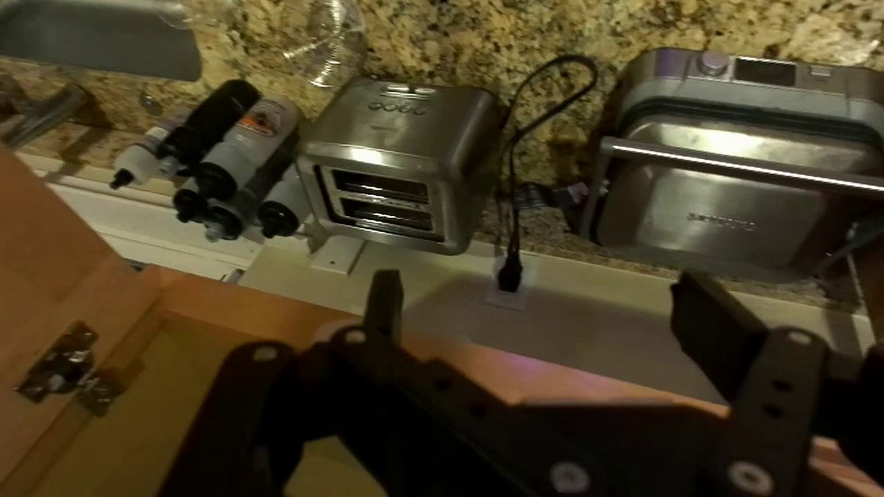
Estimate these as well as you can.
Operator: For my lab report, what is the width of the toaster near (400, 143)? I need it in millimetres. A rough figure will do. Say it as you would aloud.
Robot: Three hundred five millimetres.
Operator: How far into the scene is the toaster near (400, 143), counting from the camera? I need it in millimetres. A rough figure will do. Say it as you would aloud.
Robot: Six hundred eighty-seven millimetres.
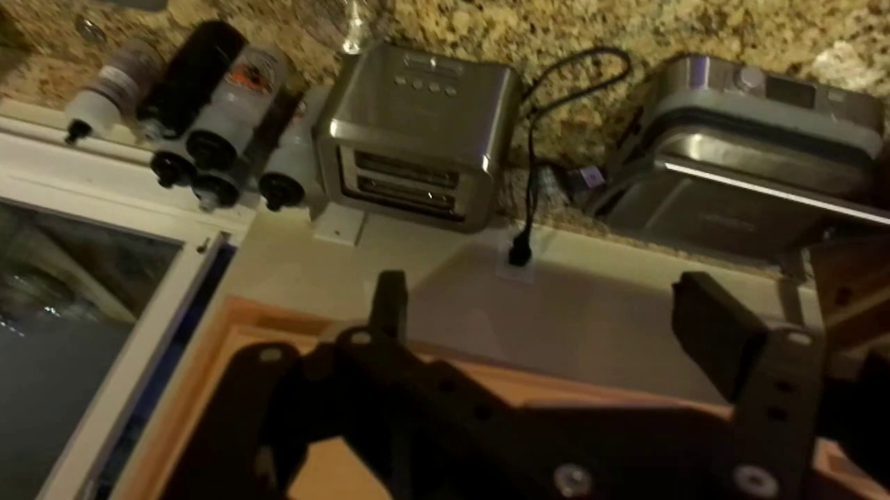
Operator: How far into the scene is the toaster near (415, 123), counting from the camera? I need it in millimetres. A rough figure will do. Say it as you would aloud.
Robot: Six hundred sixty-five millimetres.
